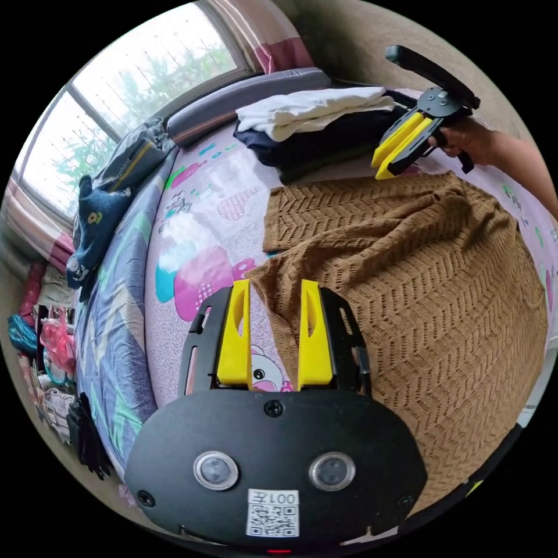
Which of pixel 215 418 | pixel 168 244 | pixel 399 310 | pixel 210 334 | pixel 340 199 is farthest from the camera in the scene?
pixel 168 244

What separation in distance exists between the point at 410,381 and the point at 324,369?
0.588 feet

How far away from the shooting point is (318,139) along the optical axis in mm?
219

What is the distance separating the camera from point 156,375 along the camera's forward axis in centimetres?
24.9

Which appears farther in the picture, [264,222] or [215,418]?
[264,222]

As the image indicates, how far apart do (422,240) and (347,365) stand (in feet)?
0.789

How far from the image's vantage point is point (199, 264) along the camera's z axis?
0.978ft

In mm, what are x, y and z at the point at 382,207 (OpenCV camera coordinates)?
(169, -128, 226)

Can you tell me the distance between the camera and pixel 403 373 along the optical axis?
0.149m

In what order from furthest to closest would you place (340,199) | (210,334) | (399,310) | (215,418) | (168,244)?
1. (168,244)
2. (340,199)
3. (399,310)
4. (210,334)
5. (215,418)

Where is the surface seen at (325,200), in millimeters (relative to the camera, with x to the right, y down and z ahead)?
(79, -147, 261)

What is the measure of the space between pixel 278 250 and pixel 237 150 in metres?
0.461

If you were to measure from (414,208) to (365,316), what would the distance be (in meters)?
0.191

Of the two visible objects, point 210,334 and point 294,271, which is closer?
point 210,334

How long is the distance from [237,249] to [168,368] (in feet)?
0.875

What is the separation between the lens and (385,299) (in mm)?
186

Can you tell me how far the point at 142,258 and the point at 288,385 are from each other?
1.517 ft

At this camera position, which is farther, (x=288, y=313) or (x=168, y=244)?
(x=168, y=244)

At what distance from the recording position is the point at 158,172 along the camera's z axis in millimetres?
524

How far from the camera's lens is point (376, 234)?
0.204m

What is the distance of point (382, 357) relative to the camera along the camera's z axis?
0.165 m

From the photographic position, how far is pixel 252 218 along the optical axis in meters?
0.297

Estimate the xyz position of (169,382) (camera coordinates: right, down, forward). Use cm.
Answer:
(-21.4, 18.9, 23.6)
